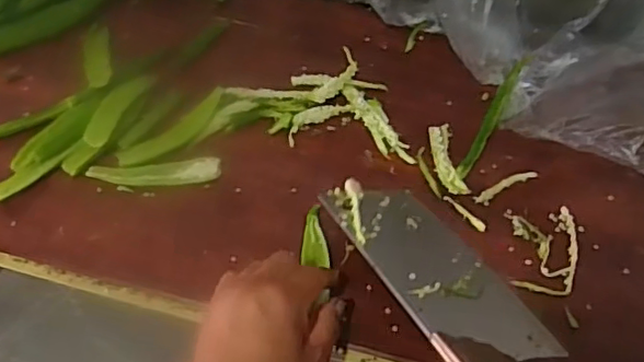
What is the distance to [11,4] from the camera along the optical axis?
60.7 cm

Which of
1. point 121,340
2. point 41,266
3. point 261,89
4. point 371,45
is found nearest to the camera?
point 41,266

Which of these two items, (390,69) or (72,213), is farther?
(390,69)

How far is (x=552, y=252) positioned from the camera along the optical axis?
50.1 centimetres

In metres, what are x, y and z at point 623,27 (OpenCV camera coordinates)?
(0.270, -0.137, 0.568)

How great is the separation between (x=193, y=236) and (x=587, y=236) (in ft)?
1.046

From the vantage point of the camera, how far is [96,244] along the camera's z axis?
485 millimetres

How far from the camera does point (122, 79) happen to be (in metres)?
0.578

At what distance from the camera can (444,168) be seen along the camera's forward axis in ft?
1.783

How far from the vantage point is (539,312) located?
1.527 ft

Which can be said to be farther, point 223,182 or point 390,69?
point 390,69

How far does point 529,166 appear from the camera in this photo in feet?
1.823

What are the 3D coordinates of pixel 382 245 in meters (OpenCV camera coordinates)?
(0.042, 0.045, 0.431)

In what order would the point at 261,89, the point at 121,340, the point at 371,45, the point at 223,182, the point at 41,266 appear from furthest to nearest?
the point at 121,340
the point at 371,45
the point at 261,89
the point at 223,182
the point at 41,266

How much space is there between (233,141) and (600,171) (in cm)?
32.8

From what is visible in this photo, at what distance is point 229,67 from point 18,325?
909 mm

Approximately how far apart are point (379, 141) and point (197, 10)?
252mm

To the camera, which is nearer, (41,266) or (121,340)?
(41,266)

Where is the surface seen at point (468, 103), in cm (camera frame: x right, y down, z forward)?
(13.9, -7.4, 60.1)

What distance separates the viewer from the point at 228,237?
19.45 inches

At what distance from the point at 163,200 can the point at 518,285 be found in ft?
0.952

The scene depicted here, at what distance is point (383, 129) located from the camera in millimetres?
564

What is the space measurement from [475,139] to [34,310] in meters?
1.040
